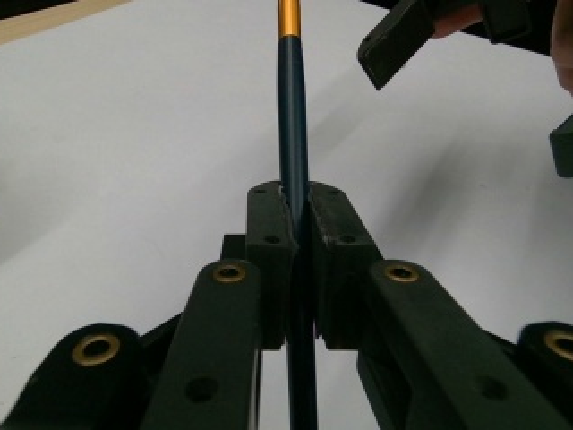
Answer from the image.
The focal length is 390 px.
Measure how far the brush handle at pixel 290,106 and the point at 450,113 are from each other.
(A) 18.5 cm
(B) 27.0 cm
(B) 27.0 cm
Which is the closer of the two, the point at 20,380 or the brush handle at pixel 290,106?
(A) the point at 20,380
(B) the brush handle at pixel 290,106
(B) the brush handle at pixel 290,106
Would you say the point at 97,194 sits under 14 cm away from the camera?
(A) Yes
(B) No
(B) No
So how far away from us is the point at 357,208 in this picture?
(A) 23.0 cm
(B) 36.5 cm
(A) 23.0 cm
